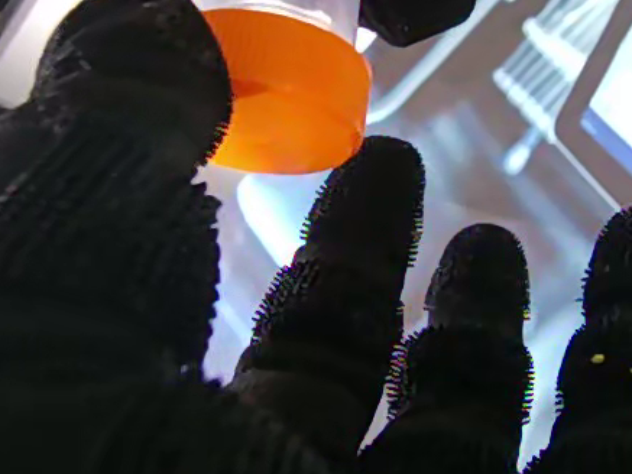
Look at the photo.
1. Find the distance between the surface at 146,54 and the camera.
8.9 cm
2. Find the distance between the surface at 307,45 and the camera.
11.8 cm
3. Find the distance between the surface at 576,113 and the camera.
80.8 cm
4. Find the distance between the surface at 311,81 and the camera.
11.6 cm
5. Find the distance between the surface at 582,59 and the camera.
82.9 cm
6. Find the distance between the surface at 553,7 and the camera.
88.4 cm
